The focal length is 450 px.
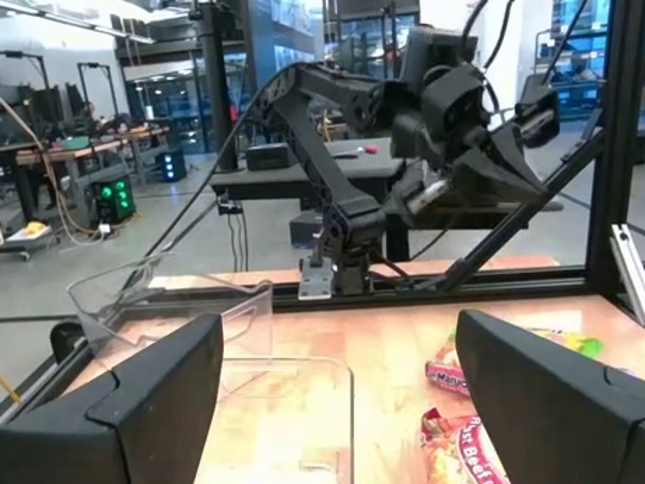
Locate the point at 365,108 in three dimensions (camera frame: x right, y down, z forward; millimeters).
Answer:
(51, -159, 547)

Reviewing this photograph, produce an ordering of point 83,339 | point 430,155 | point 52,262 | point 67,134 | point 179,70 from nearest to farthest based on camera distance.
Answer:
point 430,155, point 83,339, point 52,262, point 67,134, point 179,70

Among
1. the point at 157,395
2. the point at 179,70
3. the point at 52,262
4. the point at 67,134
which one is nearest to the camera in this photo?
the point at 157,395

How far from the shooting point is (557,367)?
0.249ft

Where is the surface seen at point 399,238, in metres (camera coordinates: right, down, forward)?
(0.171, -0.007, 1.031)

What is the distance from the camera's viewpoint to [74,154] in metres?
4.159

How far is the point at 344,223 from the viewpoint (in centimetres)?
65.9

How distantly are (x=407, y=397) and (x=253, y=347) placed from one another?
18.3cm

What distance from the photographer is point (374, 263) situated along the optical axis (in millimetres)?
815

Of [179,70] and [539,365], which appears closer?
[539,365]

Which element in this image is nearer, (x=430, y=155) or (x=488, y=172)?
(x=488, y=172)

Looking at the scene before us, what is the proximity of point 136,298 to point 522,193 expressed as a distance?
600 millimetres

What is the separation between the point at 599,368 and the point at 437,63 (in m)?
0.454

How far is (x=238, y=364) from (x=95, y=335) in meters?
0.197

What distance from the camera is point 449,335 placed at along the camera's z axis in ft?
1.973

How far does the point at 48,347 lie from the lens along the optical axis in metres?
2.294

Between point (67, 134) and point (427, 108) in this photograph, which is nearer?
point (427, 108)

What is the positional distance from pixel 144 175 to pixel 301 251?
300.2 cm

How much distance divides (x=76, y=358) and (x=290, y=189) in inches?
24.20

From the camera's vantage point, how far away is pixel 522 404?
0.269 ft

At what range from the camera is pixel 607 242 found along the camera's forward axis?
0.656 metres

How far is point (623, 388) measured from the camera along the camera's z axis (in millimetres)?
68

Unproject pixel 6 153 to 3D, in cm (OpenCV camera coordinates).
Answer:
(-269.3, -75.7, 367.9)
